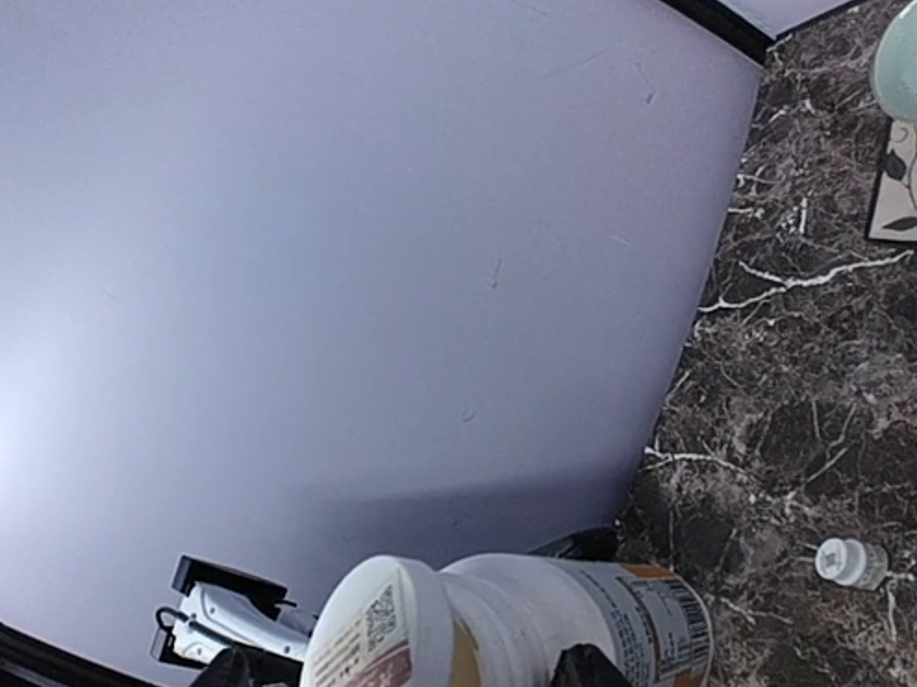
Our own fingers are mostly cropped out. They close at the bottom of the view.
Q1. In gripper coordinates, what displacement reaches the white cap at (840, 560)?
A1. 258 mm to the right / 153 mm down / 162 mm forward

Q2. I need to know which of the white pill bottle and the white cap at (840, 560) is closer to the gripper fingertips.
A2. the white pill bottle

